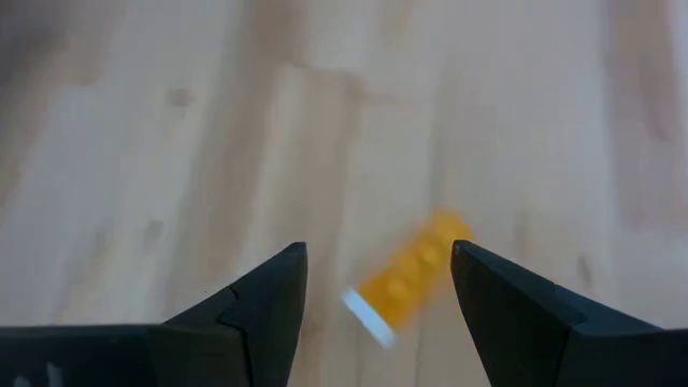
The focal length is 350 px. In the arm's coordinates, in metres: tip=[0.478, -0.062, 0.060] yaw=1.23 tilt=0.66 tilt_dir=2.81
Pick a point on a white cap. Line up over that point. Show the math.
White cap: at (363, 313)
Spot straight below the gripper: (370, 275)
Offset right in the image ≈ -0.003 m
Offset up in the image ≈ -0.017 m
Image right, in the arm's axes = (cos(yaw), sin(yaw)) = (cos(1.23), sin(1.23)) = (0.334, 0.942)
Image up, in the arm's axes = (-sin(yaw), cos(yaw)) = (-0.942, 0.334)
Move = offset right · image right + offset up · image up = -0.003 · (0.334, 0.942) + (-0.017) · (-0.942, 0.334) = (0.015, -0.009) m
New position = tip + move = (0.478, -0.062) + (0.015, -0.009) = (0.493, -0.071) m
Length of the move = √(0.015² + (-0.009)²) = 0.017 m
Already lined up (within 0.02 m)? 0.017 < 0.02, so yes
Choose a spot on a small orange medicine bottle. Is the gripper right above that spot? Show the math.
Small orange medicine bottle: at (414, 273)
Spot straight below the gripper: (370, 275)
Offset right in the image ≈ 0.021 m
Offset up in the image ≈ 0.001 m
Image right, in the arm's axes = (cos(yaw), sin(yaw)) = (cos(1.23), sin(1.23)) = (0.334, 0.942)
Image up, in the arm's axes = (-sin(yaw), cos(yaw)) = (-0.942, 0.334)
Move = offset right · image right + offset up · image up = 0.021 · (0.334, 0.942) + 0.001 · (-0.942, 0.334) = (0.006, 0.020) m
New position = tip + move = (0.478, -0.062) + (0.006, 0.020) = (0.484, -0.042) m
Length of the move = √(0.006² + 0.020²) = 0.021 m
Lined up (within 0.02 m)? 0.021 ≥ 0.02, so no
